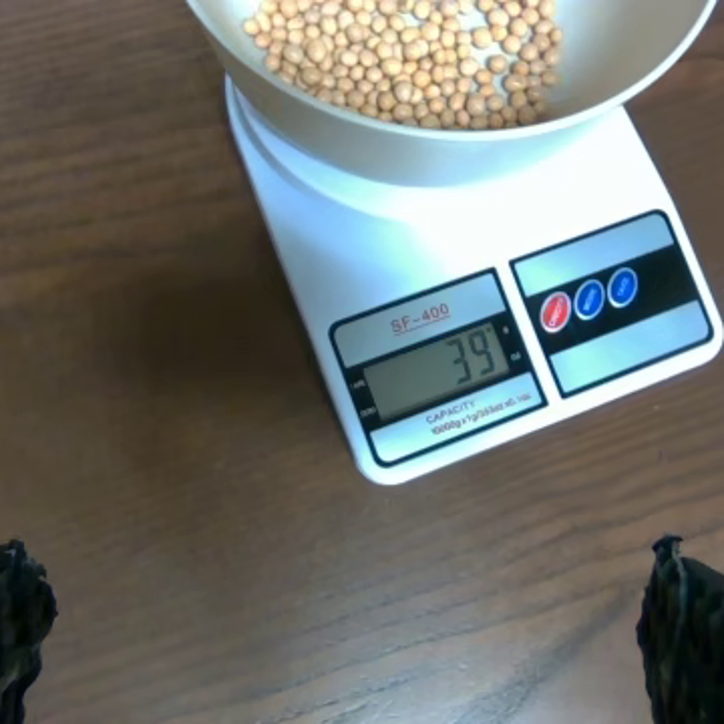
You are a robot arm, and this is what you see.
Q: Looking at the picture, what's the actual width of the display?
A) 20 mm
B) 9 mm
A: A
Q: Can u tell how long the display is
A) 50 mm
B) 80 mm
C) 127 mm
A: A
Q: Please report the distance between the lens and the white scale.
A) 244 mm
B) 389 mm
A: A
